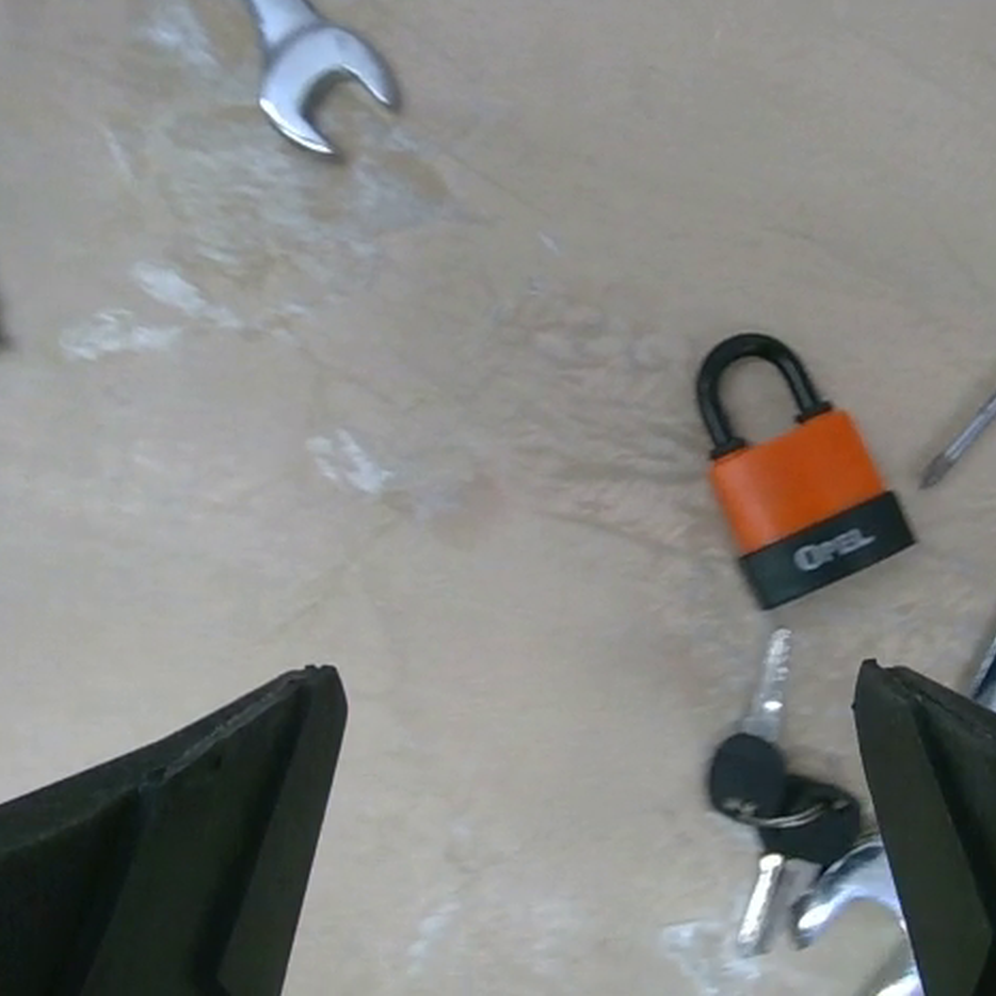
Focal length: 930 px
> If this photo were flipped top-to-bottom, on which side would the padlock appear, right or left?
right
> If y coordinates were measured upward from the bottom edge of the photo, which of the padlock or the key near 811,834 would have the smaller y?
the key
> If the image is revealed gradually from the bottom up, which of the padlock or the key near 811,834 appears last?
the padlock
